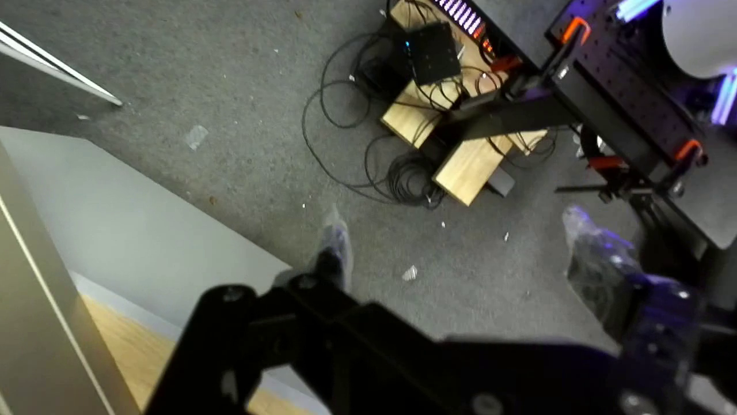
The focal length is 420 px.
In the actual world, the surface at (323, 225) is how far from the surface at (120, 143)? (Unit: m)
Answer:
It's about 0.66 m.
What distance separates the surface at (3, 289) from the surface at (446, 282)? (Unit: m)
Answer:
Around 1.35 m, point to point.
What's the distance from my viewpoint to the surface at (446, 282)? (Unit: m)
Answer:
I'd say 1.52 m.
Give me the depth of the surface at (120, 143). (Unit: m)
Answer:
Depth: 1.26 m.
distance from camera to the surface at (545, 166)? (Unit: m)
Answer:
Roughly 1.59 m from the viewpoint.
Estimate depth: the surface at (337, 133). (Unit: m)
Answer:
Roughly 1.41 m.
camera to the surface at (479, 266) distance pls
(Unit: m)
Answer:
Approximately 1.55 m.
